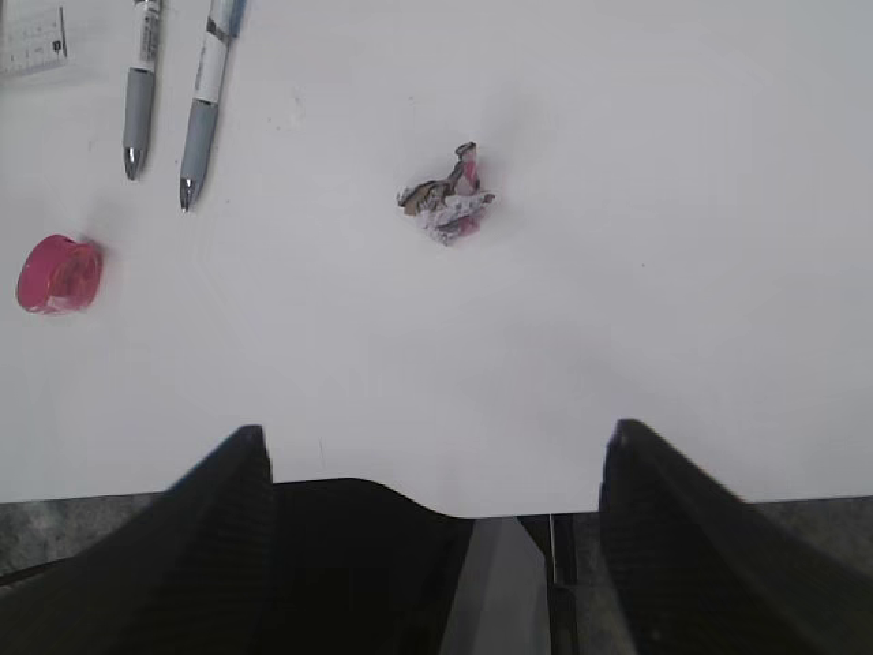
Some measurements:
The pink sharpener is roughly 39 millimetres across.
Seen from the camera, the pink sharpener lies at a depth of 336 millimetres.
